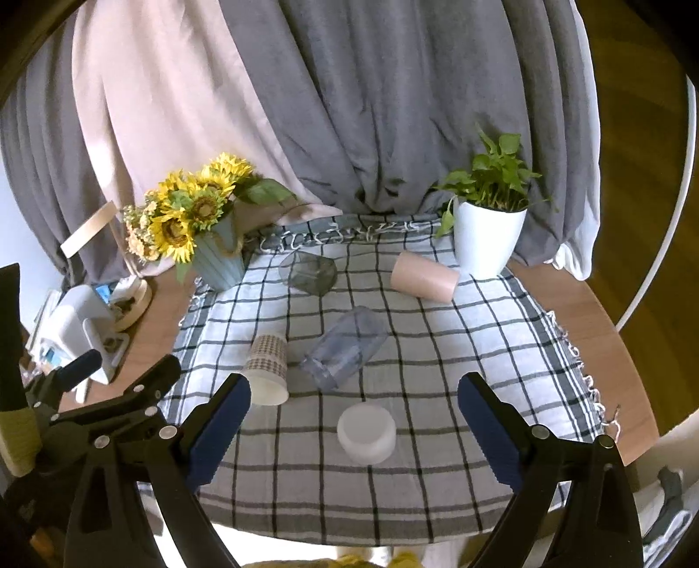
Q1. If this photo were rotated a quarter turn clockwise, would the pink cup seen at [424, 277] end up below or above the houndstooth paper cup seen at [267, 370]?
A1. below

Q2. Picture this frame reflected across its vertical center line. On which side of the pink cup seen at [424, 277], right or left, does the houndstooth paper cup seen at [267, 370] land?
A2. right

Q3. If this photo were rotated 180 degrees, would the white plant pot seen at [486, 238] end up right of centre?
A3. no

